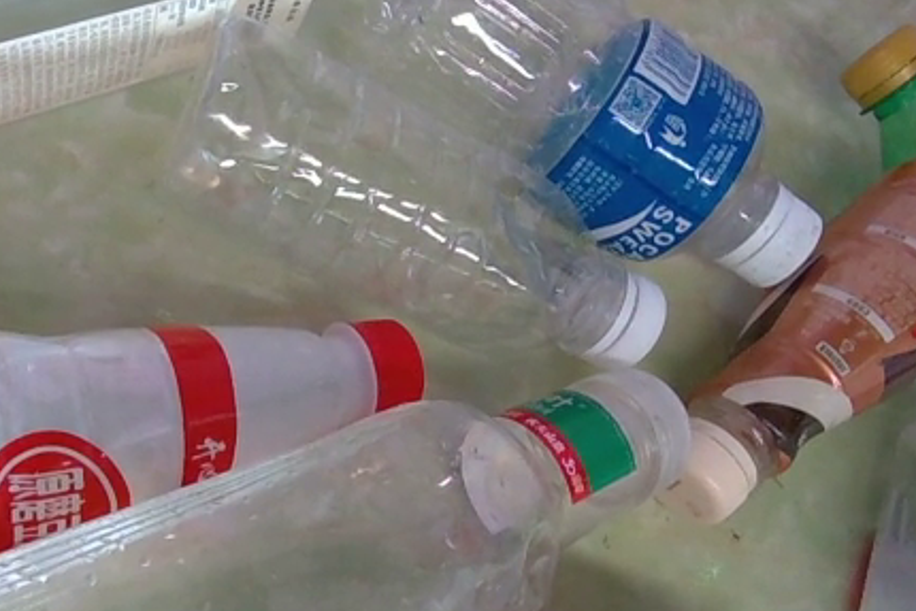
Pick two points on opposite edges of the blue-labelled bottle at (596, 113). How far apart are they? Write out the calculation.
Physical size ≈ 5.4 cm
Endpoints: (548, 176), (664, 26)
Size in pixels = √((664 − 548)² + (176 − 26)²) = 190 px
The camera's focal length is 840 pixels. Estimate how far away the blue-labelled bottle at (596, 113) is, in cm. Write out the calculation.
Distance from the camera = focal length × physical size / size in pixels = 840 × 5.4 / 190 = 23.9 cm
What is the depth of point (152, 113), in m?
0.255
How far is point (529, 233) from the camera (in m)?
0.239
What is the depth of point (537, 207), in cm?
24.4
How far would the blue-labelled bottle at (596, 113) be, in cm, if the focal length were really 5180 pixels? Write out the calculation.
Distance from the camera = focal length × physical size / size in pixels = 5180 × 5.4 / 190 = 147.2 cm
